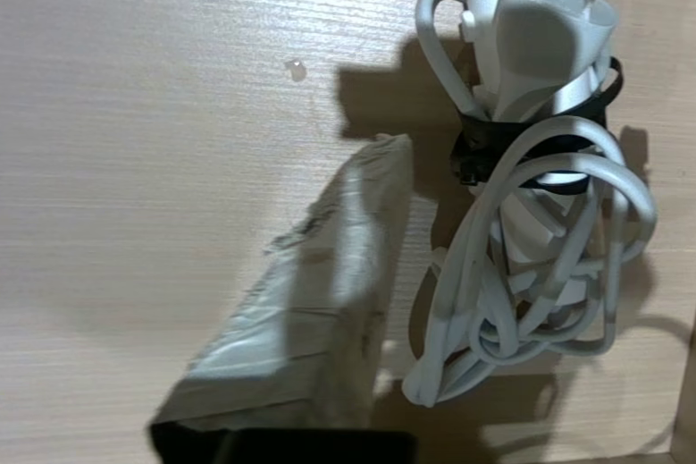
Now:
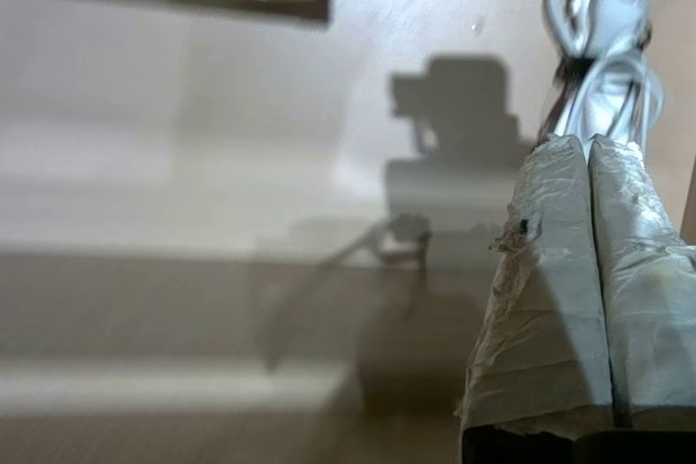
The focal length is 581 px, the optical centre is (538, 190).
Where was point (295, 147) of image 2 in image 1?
out of view
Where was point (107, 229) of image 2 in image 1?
out of view
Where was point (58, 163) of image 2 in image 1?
out of view
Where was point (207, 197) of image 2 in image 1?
out of view
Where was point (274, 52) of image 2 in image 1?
out of view
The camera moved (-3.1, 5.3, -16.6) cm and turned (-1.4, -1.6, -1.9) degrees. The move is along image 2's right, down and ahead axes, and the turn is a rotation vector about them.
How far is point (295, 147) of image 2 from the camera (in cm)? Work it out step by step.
Match in image 1: out of view, so can't triangulate
Depth ~ 34.1 cm
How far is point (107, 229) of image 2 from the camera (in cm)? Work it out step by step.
Match in image 1: out of view, so can't triangulate
Depth ~ 33.1 cm
